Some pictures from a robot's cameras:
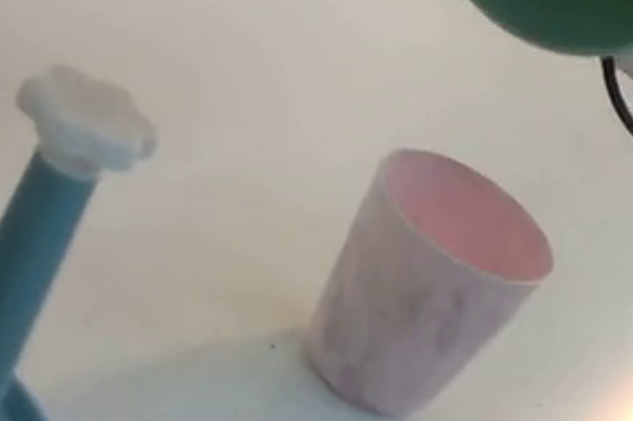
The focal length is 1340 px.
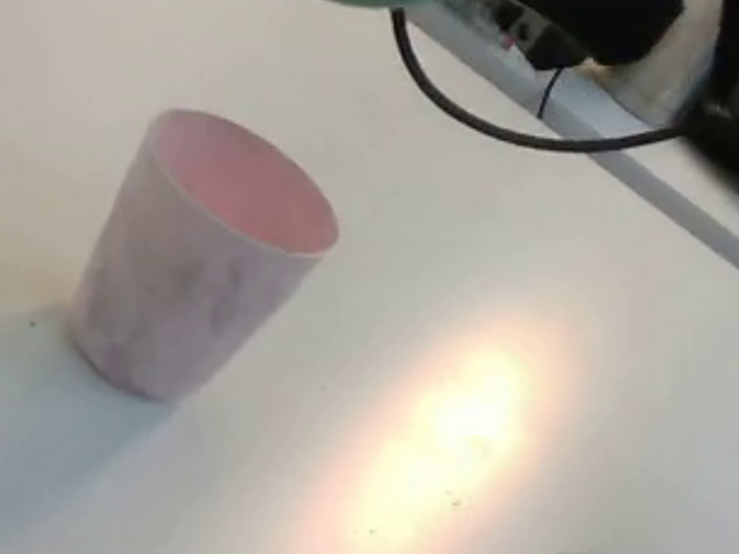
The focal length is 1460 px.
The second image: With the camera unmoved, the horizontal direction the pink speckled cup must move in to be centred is right.
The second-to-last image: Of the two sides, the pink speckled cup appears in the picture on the right.
